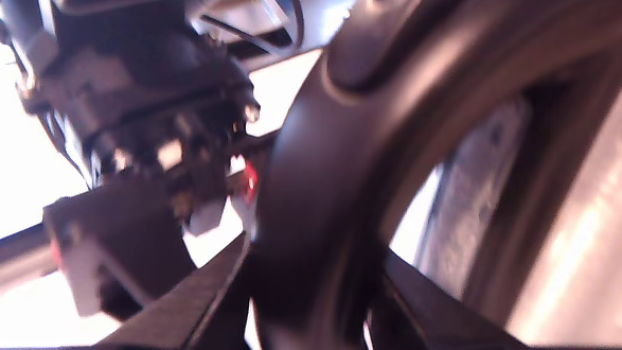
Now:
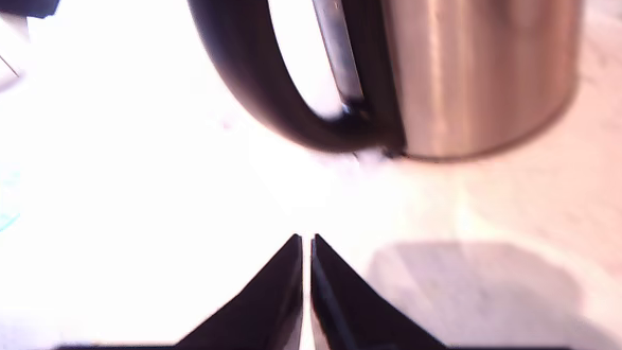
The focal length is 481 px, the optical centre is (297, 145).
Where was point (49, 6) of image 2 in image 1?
moved
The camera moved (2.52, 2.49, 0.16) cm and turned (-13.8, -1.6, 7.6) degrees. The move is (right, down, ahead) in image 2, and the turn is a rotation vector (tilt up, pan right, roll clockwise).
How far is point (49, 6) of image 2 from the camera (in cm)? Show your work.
Same point in image 1: it moved, so can't triangulate
Depth by eye ≈ 19.6 cm
